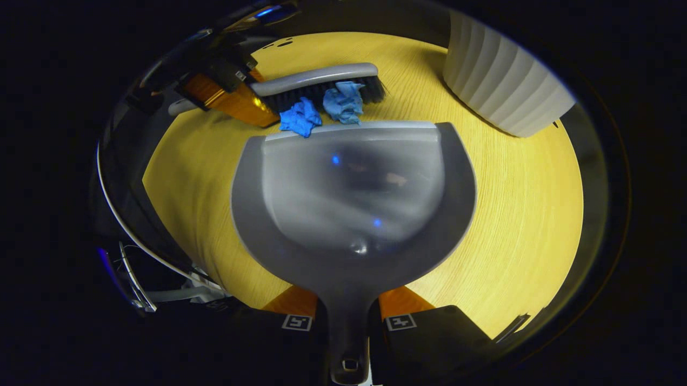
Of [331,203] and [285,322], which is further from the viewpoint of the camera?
[331,203]

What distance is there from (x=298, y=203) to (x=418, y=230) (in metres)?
0.11

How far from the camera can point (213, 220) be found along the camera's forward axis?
176 millimetres

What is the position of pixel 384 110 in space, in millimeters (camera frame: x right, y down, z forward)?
(47, -109, 178)

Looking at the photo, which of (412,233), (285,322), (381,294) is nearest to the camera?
(285,322)

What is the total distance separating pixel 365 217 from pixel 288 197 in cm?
7.6

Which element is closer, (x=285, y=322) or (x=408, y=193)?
(x=285, y=322)

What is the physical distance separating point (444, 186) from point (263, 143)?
0.19m

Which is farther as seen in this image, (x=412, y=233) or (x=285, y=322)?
(x=412, y=233)

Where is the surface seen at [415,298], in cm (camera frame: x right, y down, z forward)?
(4.6, 7.7, 8.5)

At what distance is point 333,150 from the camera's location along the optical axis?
0.534 feet

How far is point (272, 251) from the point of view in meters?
0.13

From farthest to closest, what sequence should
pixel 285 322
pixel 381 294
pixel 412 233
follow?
pixel 412 233
pixel 381 294
pixel 285 322

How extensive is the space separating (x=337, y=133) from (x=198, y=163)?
22.9 cm

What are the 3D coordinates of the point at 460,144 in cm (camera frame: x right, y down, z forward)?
(10.8, -5.2, 12.9)

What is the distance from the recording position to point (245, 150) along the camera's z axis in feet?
0.50

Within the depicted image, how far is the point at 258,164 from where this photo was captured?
0.17 metres

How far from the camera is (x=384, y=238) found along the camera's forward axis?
143 millimetres

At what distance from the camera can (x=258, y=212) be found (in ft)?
0.49

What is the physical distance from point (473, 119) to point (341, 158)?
189 mm

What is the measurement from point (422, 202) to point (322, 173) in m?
0.10

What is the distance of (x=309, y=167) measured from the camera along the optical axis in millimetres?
164

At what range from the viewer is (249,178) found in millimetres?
154
